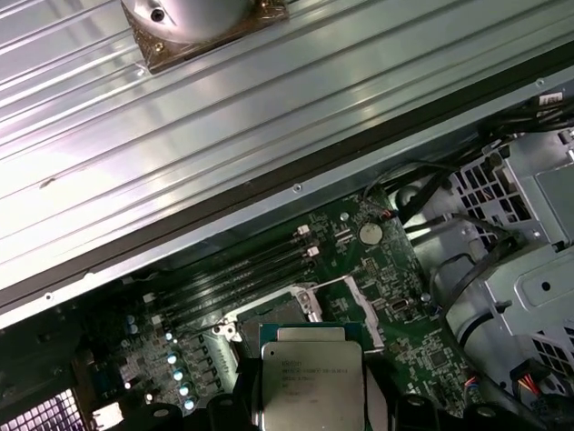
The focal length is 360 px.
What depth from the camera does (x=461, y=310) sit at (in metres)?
0.330

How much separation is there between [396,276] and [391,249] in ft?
0.081

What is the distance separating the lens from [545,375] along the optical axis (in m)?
0.270

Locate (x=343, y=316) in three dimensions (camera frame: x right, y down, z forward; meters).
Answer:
(0.050, 0.090, 0.319)

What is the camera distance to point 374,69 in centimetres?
37.3

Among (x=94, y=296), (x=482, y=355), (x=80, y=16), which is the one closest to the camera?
(x=94, y=296)

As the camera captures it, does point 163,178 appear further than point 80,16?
No

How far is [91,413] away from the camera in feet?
0.942

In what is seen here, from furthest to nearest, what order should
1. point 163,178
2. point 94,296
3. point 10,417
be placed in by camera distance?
point 163,178 > point 94,296 > point 10,417

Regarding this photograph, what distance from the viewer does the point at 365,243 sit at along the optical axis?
1.052ft

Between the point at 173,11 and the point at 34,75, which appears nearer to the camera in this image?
the point at 173,11

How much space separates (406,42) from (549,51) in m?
0.208

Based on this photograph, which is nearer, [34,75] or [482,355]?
[482,355]

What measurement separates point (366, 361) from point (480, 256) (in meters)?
0.234

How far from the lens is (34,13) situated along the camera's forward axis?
0.401 m

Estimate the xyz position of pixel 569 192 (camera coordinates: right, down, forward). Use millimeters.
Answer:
(194, -16, 245)

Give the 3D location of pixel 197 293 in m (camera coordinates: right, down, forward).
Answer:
(-0.081, 0.070, 0.323)

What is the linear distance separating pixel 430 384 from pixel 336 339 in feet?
0.679

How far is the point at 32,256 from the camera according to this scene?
1.211 feet

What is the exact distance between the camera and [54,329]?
0.252 m

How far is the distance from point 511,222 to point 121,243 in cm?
27.4

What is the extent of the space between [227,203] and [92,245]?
25.5 centimetres

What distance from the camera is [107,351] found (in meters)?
0.320
